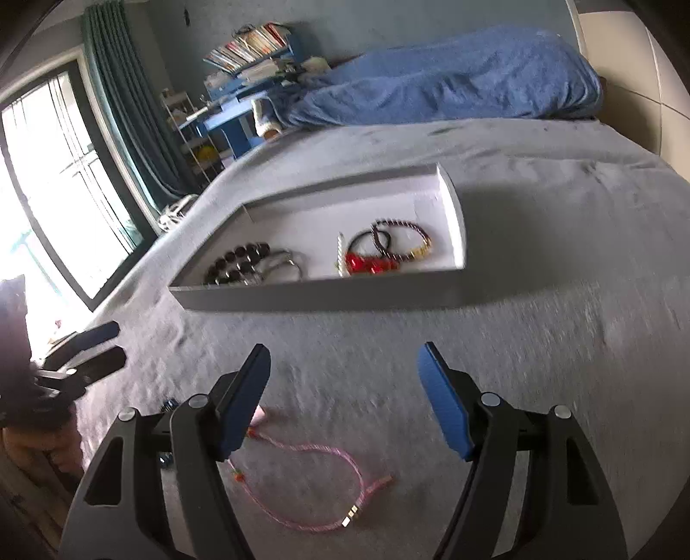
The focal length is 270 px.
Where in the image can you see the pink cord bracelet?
(302, 487)

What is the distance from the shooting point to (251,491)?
0.366 ft

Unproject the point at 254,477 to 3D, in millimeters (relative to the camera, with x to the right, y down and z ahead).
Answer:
(-51, 115, 119)

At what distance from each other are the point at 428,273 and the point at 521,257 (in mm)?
104

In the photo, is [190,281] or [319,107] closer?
[190,281]

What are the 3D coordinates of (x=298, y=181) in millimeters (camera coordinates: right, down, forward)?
(-85, -201, 494)

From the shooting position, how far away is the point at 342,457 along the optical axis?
120 mm

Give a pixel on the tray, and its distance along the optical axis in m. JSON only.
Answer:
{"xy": [324, 297], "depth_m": 0.195}

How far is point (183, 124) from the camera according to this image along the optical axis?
49.97 inches

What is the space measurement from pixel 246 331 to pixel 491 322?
0.633ft

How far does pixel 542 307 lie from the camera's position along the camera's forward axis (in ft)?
0.480

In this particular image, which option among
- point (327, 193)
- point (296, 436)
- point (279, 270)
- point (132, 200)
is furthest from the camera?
point (132, 200)

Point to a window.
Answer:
(56,194)

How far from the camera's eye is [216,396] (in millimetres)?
77

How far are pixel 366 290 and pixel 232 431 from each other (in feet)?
0.422

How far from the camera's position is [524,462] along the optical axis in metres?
0.085

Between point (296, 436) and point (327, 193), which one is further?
point (327, 193)

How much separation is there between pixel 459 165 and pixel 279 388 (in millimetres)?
391

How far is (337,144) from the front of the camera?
0.650 m

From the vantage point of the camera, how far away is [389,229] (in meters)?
0.265
